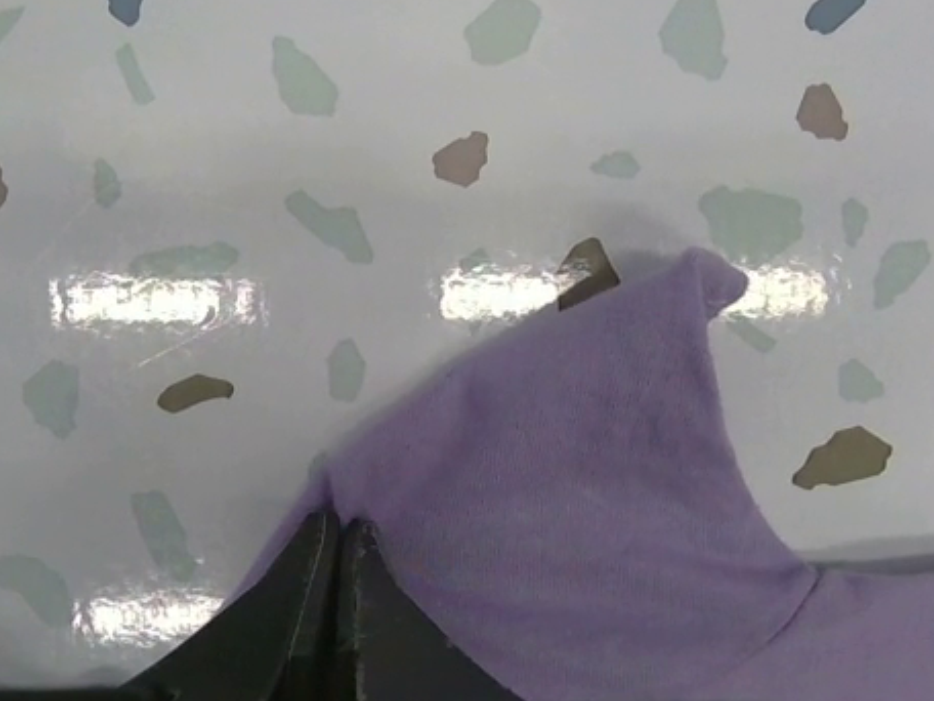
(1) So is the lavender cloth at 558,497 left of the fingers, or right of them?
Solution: right
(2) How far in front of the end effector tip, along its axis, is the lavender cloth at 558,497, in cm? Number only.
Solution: 0.7
